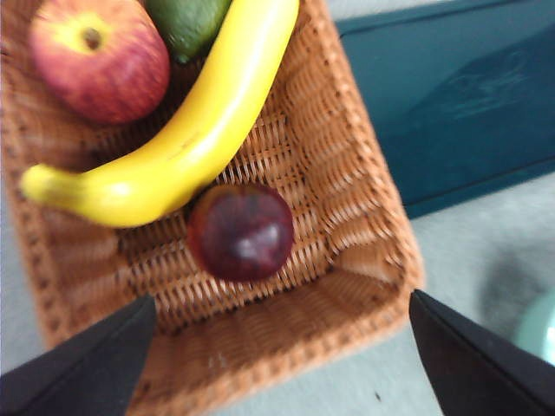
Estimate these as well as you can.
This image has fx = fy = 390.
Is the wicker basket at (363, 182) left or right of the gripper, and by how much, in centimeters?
right 4.7 centimeters
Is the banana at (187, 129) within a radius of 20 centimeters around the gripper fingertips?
yep
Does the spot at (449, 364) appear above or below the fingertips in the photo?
below
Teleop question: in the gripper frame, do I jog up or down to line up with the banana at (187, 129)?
up
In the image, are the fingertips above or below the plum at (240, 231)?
below
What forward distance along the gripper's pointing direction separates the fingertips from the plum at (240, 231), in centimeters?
about 8.1 centimeters
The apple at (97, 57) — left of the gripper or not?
yep
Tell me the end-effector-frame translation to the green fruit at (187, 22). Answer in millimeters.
left 58 millimeters, up 92 millimeters, forward 154 millimeters
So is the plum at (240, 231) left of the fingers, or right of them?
left
